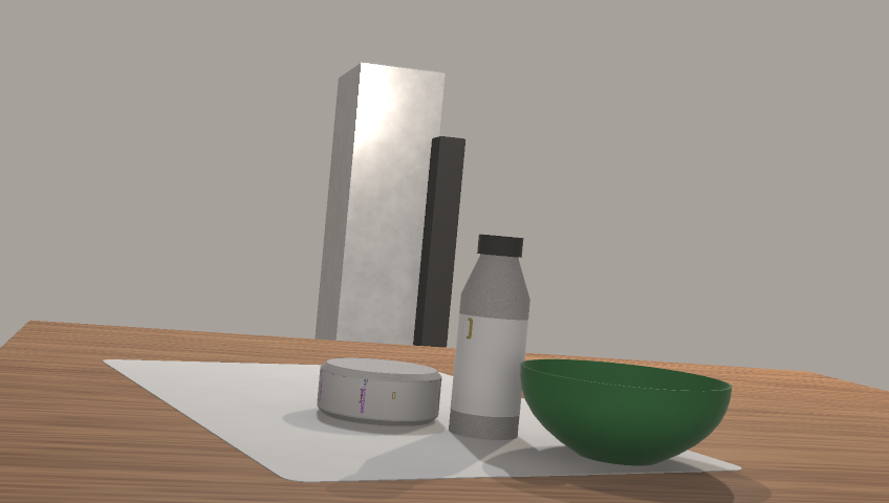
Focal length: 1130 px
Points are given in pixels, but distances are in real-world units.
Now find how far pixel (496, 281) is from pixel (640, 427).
About 6 inches.
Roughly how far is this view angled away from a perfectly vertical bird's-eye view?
About 89°.
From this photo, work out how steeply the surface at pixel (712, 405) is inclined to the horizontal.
About 82°.
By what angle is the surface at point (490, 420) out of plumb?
About 1°.
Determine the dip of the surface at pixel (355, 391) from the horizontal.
About 90°.
